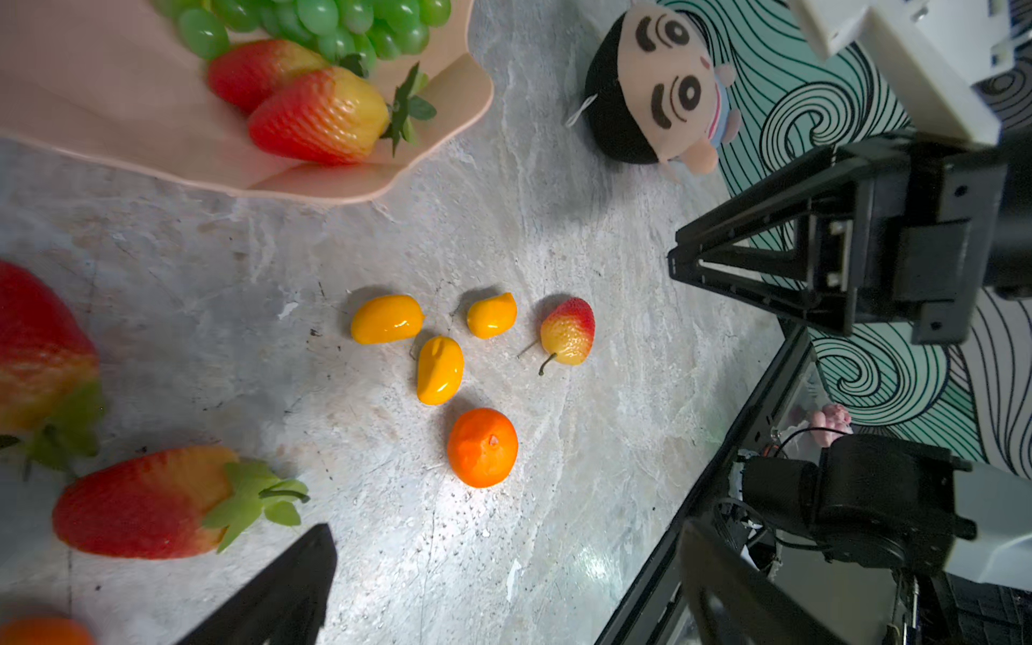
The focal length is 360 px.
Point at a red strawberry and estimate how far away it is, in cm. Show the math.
Location: (259, 68)
Opposite edges: (217, 95), (300, 45)
Size in pixels = √((300 − 217)² + (95 − 45)²) = 97 px
Actual size ≈ 4.7 cm
Distance from the camera = focal length × actual size / size in pixels = 360 × 4.7 / 97 = 17.4 cm
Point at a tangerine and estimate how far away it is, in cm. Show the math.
Location: (481, 442)
Opposite edges: (450, 437), (515, 459)
Size in pixels = √((515 − 450)² + (459 − 437)²) = 69 px
Actual size ≈ 3.9 cm
Distance from the camera = focal length × actual size / size in pixels = 360 × 3.9 / 69 = 20.3 cm
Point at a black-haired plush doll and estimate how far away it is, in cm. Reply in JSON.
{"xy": [657, 113], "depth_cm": 28.3}
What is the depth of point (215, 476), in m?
0.14
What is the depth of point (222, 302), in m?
0.17
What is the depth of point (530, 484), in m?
0.25
